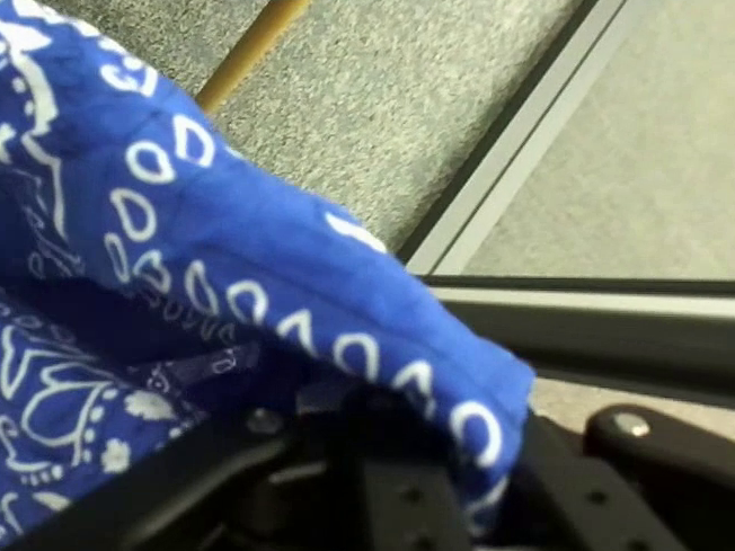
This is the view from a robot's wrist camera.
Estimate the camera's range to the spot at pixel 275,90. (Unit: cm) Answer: 126.6 centimetres
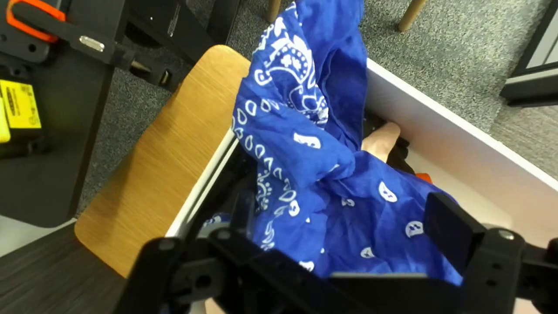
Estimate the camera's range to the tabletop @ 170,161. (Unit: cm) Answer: 39.5 centimetres
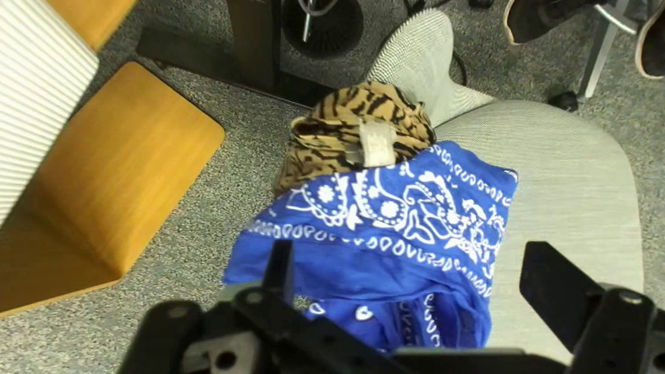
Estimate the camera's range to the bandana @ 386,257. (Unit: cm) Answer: 28.3 centimetres
